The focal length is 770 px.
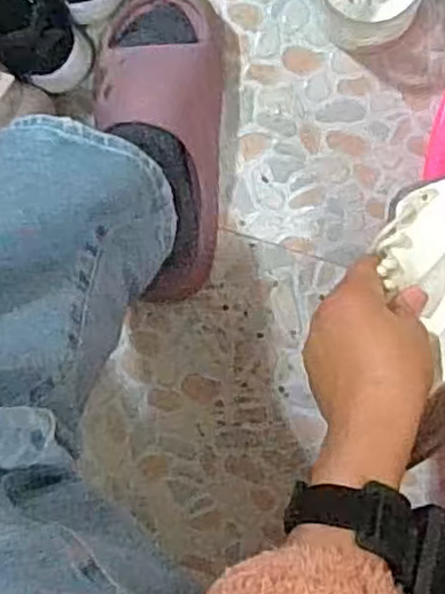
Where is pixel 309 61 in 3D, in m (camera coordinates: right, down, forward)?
(0.074, -0.202, 0.649)

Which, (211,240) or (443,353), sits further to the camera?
(211,240)

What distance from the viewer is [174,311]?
0.686 metres

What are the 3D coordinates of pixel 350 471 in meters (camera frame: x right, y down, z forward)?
(0.065, 0.089, 0.394)

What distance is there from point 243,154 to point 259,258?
3.62 inches

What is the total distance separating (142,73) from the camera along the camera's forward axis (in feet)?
1.952

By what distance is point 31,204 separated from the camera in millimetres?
445

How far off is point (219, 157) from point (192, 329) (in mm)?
154

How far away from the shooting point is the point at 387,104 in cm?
64.6

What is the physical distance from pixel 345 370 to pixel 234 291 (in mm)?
266

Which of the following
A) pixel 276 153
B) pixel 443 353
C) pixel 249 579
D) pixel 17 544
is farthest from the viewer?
pixel 276 153

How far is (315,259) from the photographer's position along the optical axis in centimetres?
66.4

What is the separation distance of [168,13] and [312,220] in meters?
0.210

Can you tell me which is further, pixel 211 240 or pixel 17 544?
pixel 211 240

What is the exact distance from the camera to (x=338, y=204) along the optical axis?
0.660 m

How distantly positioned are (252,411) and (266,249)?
0.475ft

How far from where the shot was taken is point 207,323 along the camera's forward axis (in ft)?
2.252

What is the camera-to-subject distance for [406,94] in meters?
0.642

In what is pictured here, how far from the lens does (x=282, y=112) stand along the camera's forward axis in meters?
0.655

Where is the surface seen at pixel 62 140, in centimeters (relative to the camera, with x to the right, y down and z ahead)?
(-10.7, -10.6, 51.6)

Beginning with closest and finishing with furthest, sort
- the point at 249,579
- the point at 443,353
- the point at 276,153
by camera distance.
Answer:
1. the point at 249,579
2. the point at 443,353
3. the point at 276,153

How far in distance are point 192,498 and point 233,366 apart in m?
0.124

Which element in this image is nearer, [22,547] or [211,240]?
[22,547]
